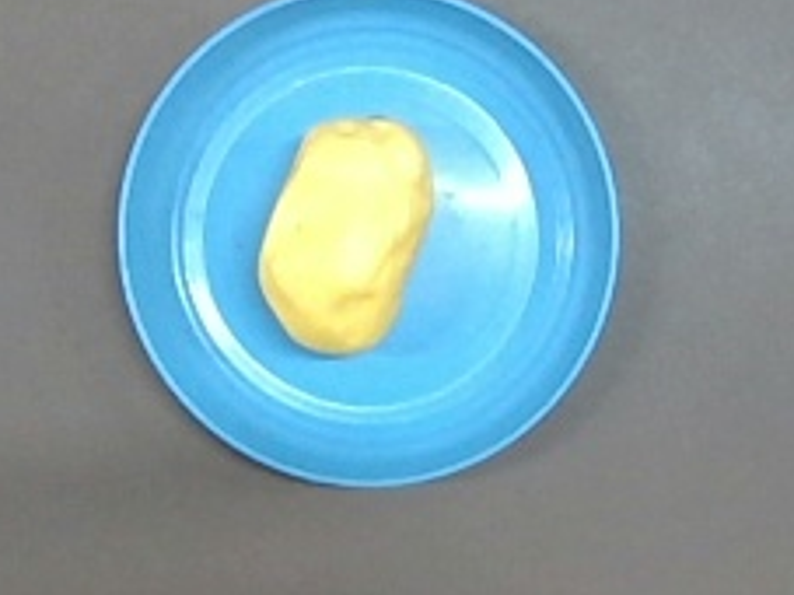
Is it a mistake to think the plate at (187,320) is larger in real life than the potato?
a) yes
b) no
=> b
If the arm's fingers were set just wide enough for the plate at (187,320), would they be too narrow for the potato?
a) yes
b) no
=> b
